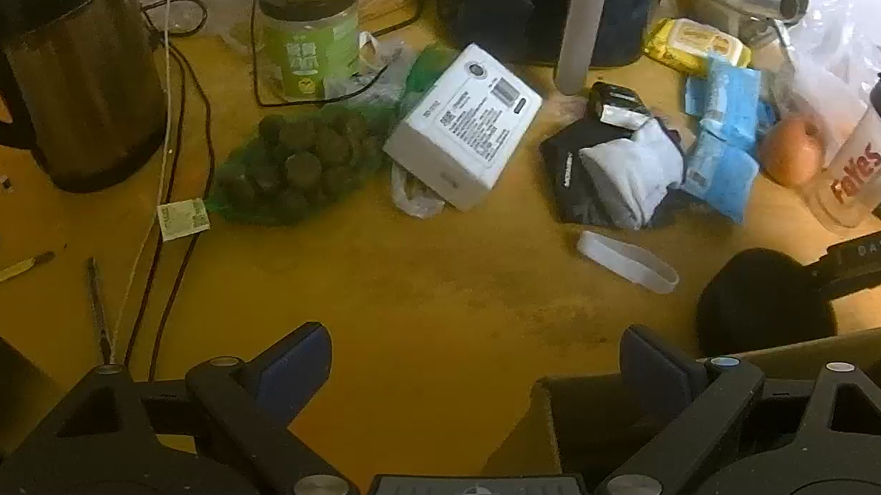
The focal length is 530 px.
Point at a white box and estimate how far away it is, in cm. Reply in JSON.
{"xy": [463, 126], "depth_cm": 40.8}
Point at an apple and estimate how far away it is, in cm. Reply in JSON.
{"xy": [792, 151], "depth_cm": 47.8}
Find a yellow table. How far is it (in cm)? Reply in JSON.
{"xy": [451, 278], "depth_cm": 39.3}
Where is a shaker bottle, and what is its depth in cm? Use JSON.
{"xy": [872, 156], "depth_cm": 40.2}
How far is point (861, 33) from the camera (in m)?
0.518
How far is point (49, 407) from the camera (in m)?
0.217
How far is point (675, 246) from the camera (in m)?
0.437
